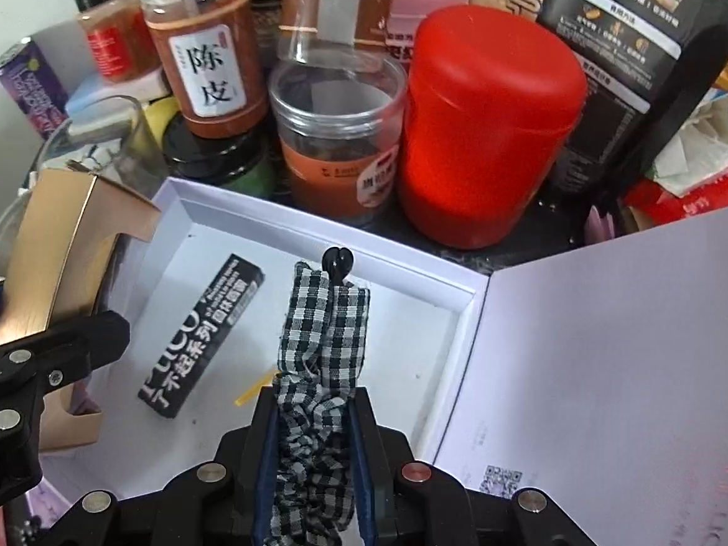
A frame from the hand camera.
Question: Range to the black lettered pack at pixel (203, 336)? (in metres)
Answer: About 0.24 m from the camera.

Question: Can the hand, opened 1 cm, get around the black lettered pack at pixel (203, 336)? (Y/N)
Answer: N

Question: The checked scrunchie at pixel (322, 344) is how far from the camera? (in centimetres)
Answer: 11 cm or so.

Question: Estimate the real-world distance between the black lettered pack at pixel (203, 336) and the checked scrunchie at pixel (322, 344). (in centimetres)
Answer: Close to 15 cm.

